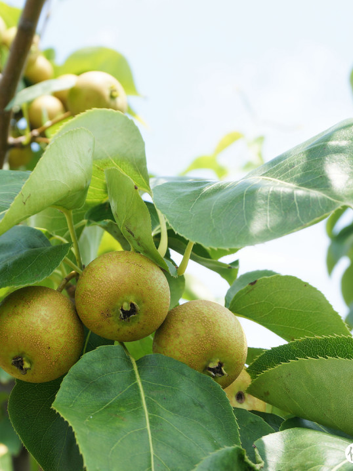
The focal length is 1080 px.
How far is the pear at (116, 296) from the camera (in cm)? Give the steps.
Edges: (74, 296), (170, 296)
Physical size ≈ 4.2 cm
Size in the image = 170 - 74 = 96 px
Depth = focal length · physical size / size in the image = 1080 · 4.2 / 96 = 47.2 cm
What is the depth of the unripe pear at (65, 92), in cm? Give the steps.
Edges: (75, 74), (62, 102)
Physical size ≈ 2.5 cm
Size in the image = √((75 - 62)² + (102 - 74)²) = 31 px
Depth = focal length · physical size / size in the image = 1080 · 2.5 / 31 = 87.1 cm
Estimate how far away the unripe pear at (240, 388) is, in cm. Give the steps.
Edges: (241, 370), (265, 411)
Physical size ≈ 2.2 cm
Size in the image = √((265 - 241)² + (411 - 370)²) = 48 px
Depth = focal length · physical size / size in the image = 1080 · 2.2 / 48 = 49.5 cm
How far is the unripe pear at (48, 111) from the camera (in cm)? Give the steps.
Edges: (29, 121), (62, 102)
Physical size ≈ 2.9 cm
Size in the image = √((62 - 29)² + (121 - 102)²) = 38 px
Depth = focal length · physical size / size in the image = 1080 · 2.9 / 38 = 82.4 cm
